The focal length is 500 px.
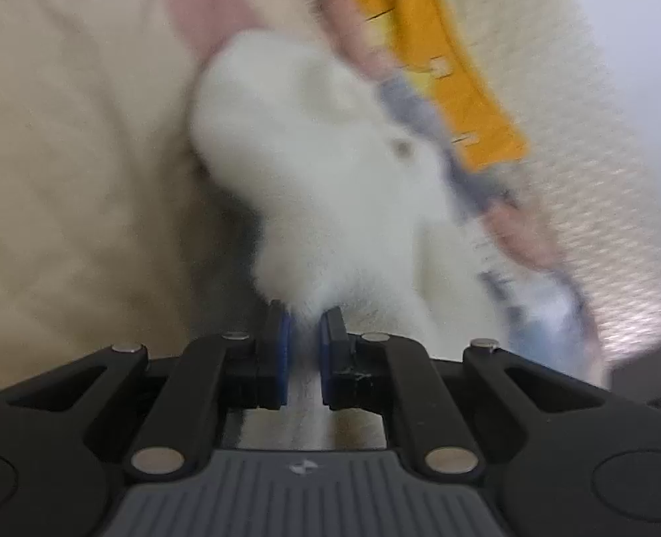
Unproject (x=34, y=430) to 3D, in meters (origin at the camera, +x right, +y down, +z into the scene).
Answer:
(-0.044, 0.027, 0.063)

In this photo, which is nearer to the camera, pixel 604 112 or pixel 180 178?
pixel 180 178

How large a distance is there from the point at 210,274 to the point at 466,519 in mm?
227

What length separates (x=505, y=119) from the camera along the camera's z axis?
1.081 m

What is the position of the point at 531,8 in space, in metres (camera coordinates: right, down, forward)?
(0.510, -0.623, 1.033)

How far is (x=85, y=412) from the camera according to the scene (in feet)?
0.234

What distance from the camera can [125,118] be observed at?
25.5cm

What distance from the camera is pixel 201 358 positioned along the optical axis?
0.097 meters

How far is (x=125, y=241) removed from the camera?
0.736 ft

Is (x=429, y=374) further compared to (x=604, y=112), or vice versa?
(x=604, y=112)

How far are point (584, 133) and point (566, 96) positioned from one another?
0.112 metres

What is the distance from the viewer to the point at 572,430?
6.7 centimetres

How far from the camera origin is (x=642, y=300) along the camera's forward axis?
52.95 inches

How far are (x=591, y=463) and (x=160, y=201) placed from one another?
24.2 centimetres

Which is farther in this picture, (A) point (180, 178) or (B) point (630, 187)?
(B) point (630, 187)

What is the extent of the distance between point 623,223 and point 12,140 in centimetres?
145.6

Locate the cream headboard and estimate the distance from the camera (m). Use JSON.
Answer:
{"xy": [560, 46], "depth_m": 1.066}

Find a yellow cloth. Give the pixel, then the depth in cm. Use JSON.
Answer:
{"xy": [429, 46], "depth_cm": 96.3}

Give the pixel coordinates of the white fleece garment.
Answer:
(328, 150)

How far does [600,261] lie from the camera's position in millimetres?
1309
